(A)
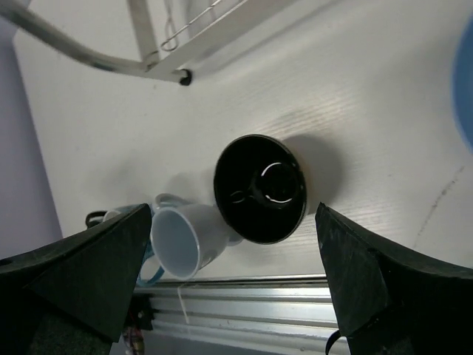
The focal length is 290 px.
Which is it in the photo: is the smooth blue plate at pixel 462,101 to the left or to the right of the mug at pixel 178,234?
right
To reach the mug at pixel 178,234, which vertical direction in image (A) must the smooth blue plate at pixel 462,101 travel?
down
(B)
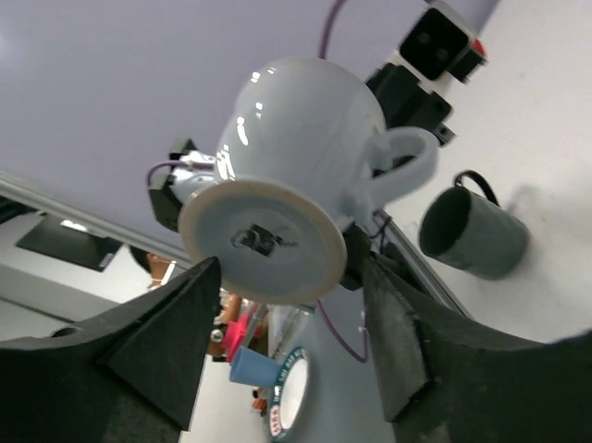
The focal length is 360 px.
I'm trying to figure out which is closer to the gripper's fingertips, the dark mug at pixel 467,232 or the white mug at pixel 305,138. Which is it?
the white mug
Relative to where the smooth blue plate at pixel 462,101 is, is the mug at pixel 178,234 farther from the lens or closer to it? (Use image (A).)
farther
